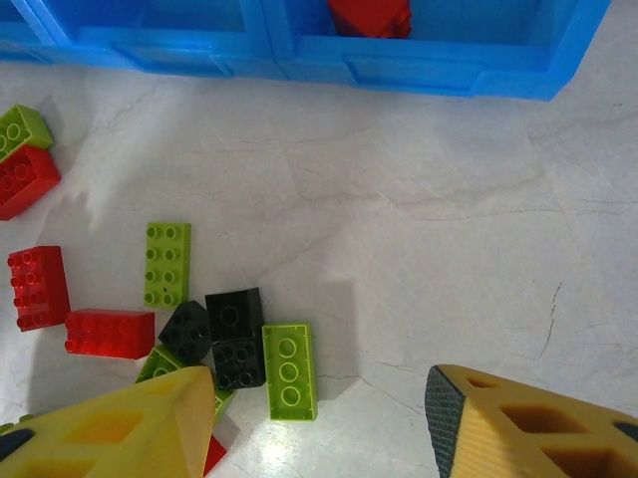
Query: Is pulling the red lego seen at (30,173) to the left in the photo a way to move it away from the long lime green brick seen at (286,343)?
Result: yes
Query: Suppose the red lego seen at (30,173) gets towed away from the long lime green brick seen at (286,343). Which side of the red lego seen at (30,173) is at the back, right or left?
Result: right
